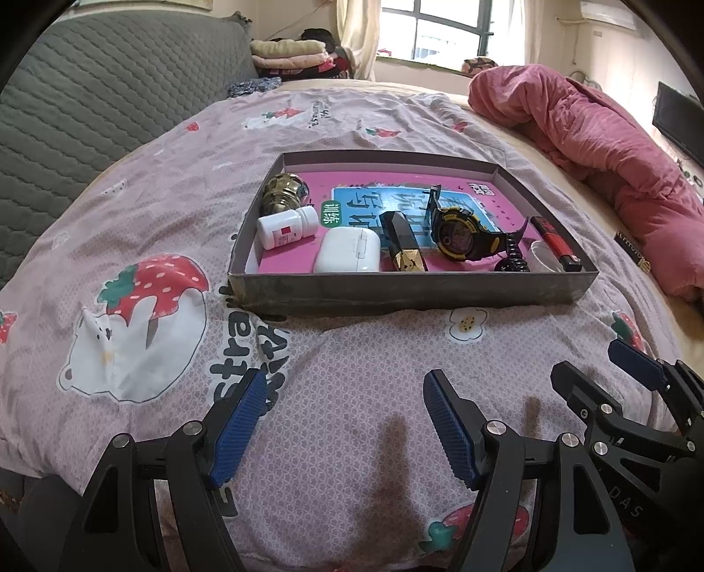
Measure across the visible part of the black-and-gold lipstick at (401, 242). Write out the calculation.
True size ~ 2.1 cm
Endpoints: (388, 248), (415, 238)
Apparent size = sqrt((415 - 388)**2 + (248 - 238)**2) = 29 px
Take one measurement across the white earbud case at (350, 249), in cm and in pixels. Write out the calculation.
True size ~ 4.3 cm
Endpoints: (319, 250), (380, 249)
Apparent size = sqrt((380 - 319)**2 + (250 - 249)**2) = 61 px
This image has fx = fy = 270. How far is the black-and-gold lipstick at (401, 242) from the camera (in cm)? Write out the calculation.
Distance from the camera = focal length * true size / apparent size = 270 * 2.1 / 29 = 19.6 cm
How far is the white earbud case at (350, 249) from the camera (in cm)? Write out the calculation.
Distance from the camera = focal length * true size / apparent size = 270 * 4.3 / 61 = 19.0 cm
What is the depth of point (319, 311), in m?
0.178
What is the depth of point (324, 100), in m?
0.617
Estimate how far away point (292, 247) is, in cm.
21.6
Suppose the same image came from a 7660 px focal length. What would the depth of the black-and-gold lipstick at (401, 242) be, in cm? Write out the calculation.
Distance from the camera = focal length * true size / apparent size = 7660 * 2.1 / 29 = 554.7 cm
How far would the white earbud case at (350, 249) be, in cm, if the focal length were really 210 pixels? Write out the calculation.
Distance from the camera = focal length * true size / apparent size = 210 * 4.3 / 61 = 14.8 cm
